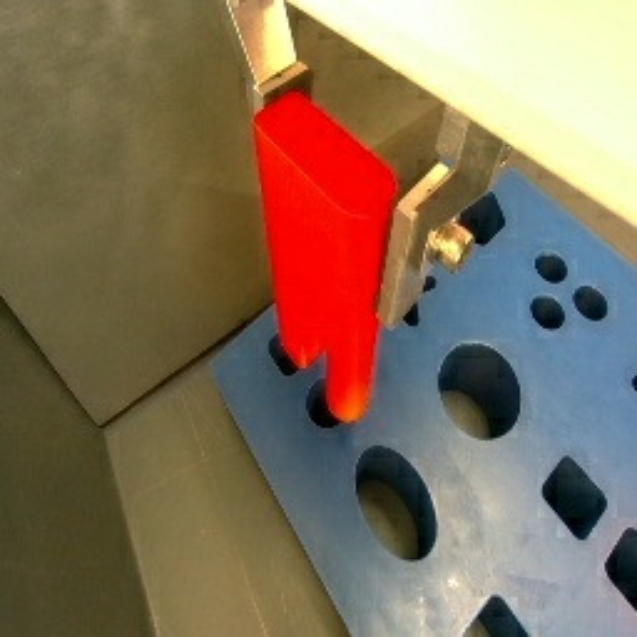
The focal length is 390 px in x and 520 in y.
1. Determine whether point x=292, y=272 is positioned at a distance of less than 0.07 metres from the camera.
no
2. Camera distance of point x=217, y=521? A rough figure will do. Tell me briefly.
Depth: 0.24 metres.
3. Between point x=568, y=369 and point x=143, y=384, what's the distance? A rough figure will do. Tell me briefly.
Close to 0.26 metres.
